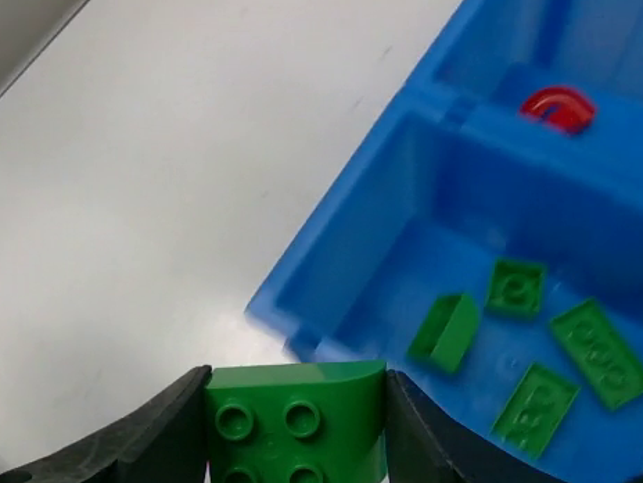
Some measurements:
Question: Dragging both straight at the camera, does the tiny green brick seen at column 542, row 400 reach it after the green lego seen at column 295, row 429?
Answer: Yes.

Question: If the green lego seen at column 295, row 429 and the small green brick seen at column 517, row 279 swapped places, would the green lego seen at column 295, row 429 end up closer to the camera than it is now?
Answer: No.

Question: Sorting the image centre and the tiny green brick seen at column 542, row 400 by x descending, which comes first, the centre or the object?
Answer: The object.

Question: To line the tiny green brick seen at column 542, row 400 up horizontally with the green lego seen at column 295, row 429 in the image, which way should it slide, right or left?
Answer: Left.

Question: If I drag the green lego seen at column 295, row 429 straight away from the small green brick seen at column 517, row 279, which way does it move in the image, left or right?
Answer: Left.

